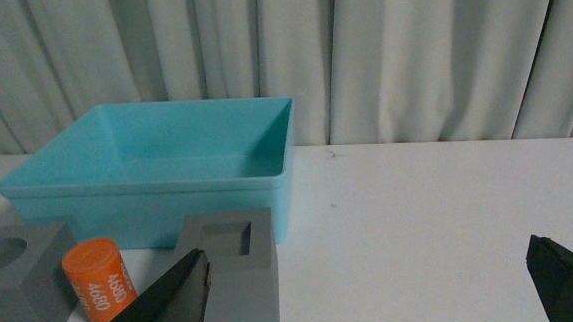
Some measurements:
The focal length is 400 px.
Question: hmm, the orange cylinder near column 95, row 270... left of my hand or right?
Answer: Left

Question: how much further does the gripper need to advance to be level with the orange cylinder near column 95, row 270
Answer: 0.181 m

